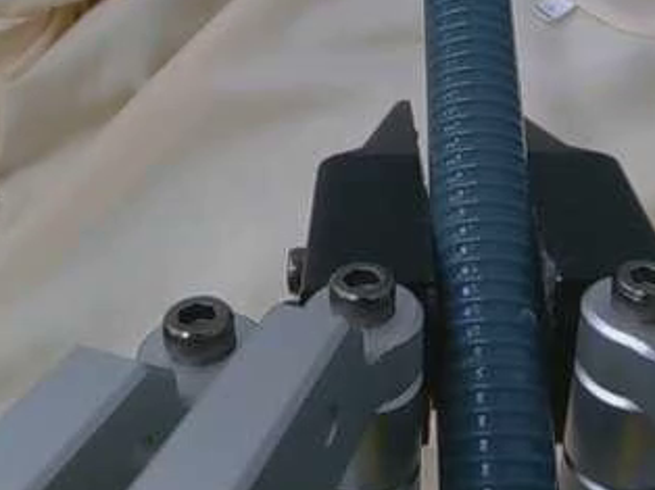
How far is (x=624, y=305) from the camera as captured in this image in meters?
0.108

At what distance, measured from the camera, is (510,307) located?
12.7 cm

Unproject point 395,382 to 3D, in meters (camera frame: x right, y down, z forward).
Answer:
(0.011, 0.020, 0.112)

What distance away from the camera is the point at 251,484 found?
78 mm

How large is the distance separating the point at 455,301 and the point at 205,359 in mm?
46

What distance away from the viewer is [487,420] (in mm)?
122

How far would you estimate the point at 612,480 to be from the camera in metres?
0.118

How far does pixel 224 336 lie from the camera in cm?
10.9

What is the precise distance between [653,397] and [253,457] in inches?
2.35

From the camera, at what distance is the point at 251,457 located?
0.080m

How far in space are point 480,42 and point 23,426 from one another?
10.9cm

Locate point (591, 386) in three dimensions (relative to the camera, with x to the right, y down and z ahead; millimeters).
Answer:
(41, 21, 112)

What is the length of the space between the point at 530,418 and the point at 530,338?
0.51 inches

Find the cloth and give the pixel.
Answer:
(132,128)

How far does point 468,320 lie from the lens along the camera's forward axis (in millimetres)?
127
